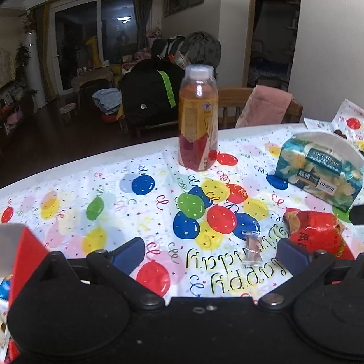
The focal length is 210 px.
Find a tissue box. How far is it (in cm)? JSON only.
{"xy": [319, 171], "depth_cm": 31.4}
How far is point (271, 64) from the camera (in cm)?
305.8
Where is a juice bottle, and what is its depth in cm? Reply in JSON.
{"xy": [199, 118], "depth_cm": 31.5}
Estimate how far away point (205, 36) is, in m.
1.551
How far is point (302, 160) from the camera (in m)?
0.325
